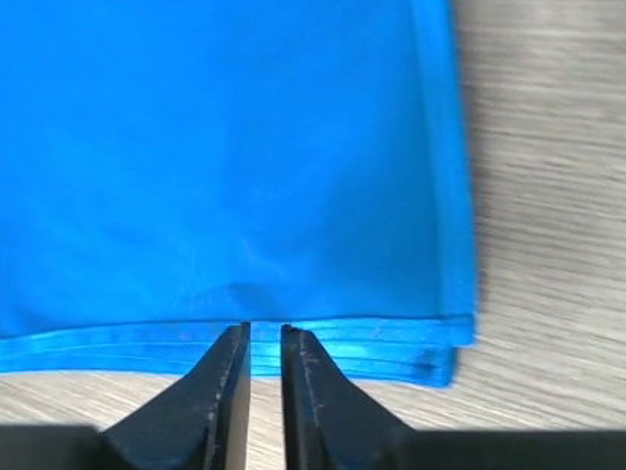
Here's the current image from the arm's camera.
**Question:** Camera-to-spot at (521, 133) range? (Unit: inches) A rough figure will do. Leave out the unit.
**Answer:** 6

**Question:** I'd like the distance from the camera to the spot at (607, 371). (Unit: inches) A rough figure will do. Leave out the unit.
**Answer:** 7

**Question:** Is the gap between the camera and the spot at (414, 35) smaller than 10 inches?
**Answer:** yes

